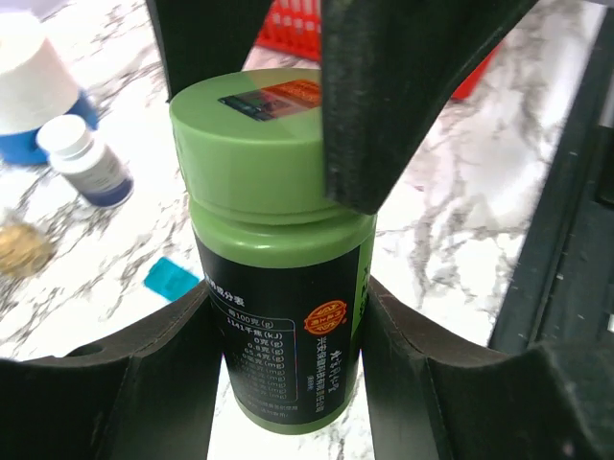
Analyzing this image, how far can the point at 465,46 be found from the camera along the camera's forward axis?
65 mm

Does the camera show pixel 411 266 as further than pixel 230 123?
Yes

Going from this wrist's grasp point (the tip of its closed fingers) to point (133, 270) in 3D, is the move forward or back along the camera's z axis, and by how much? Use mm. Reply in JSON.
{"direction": "forward", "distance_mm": 199}

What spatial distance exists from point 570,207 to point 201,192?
40.4 cm

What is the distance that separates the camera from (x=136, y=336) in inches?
3.29

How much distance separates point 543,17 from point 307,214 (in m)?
0.62

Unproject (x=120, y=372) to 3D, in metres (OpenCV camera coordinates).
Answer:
(-0.032, 0.023, 0.062)

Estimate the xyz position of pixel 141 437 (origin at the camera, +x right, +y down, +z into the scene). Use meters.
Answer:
(-0.032, 0.039, 0.071)

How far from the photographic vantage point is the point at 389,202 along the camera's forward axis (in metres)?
0.38

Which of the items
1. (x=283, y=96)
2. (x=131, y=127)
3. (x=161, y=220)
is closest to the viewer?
(x=283, y=96)

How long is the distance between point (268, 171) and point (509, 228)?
1.152 feet

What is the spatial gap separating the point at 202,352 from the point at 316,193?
0.06 m

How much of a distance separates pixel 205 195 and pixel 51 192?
405mm

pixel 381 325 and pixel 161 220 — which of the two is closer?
pixel 381 325

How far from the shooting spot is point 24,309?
13.12 inches

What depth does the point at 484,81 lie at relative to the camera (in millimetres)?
456

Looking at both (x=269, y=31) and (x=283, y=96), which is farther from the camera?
(x=269, y=31)

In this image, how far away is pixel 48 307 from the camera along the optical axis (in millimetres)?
334

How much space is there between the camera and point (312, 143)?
6.8 centimetres

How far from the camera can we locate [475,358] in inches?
2.59

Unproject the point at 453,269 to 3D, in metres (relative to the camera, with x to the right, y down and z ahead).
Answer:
(0.130, 0.032, 0.340)

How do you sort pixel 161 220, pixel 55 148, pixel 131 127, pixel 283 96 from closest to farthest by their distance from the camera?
pixel 283 96, pixel 55 148, pixel 161 220, pixel 131 127

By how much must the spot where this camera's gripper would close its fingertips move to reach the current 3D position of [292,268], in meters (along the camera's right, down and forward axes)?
(0.002, -0.011, -0.065)

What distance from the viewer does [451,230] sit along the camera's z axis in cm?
35.9

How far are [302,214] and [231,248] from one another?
0.02 metres

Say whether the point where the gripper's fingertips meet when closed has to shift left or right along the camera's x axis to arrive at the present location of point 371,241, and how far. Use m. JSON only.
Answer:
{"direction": "right", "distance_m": 0.023}

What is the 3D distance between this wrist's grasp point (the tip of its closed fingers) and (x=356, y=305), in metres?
0.05
